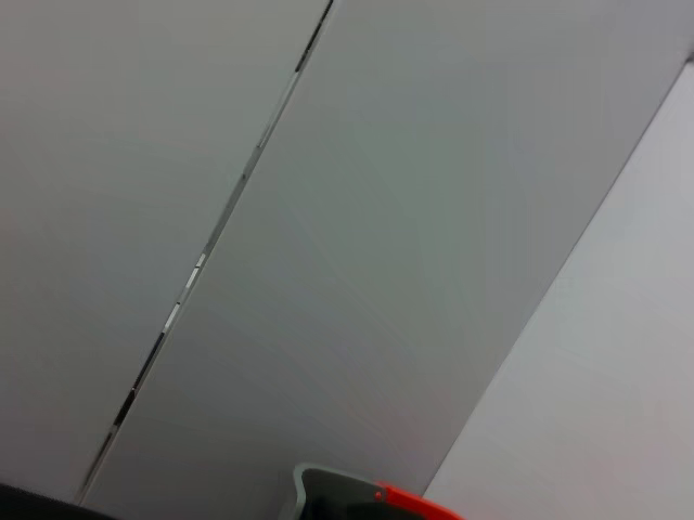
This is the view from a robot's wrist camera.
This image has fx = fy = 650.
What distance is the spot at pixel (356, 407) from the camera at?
79.7 centimetres

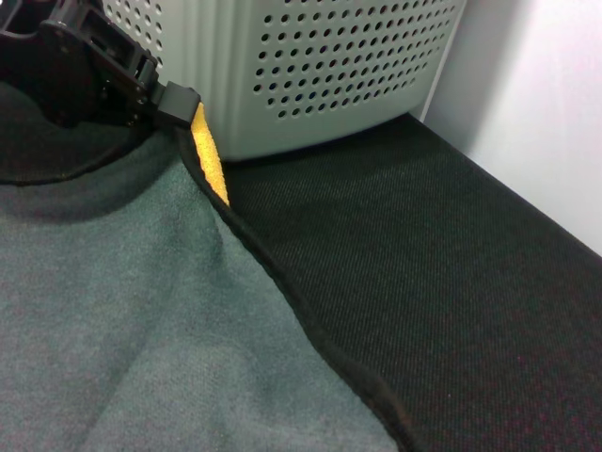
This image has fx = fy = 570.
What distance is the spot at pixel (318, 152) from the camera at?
38.3 centimetres

